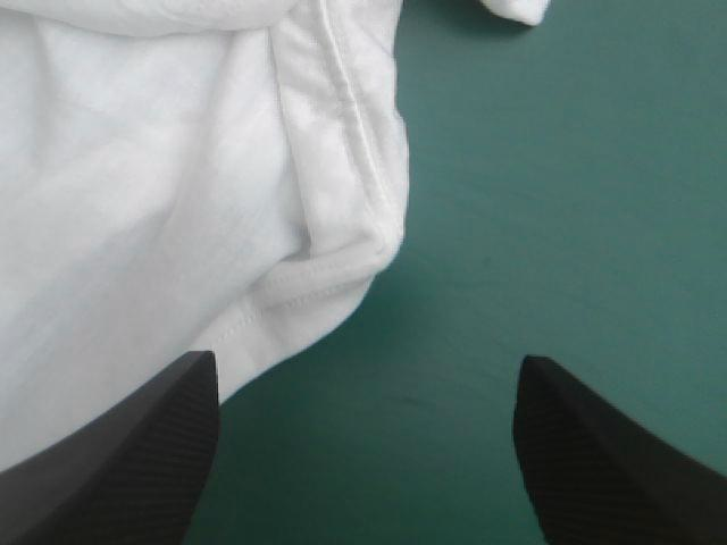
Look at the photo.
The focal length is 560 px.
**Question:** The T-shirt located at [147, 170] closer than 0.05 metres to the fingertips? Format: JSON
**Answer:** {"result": false}

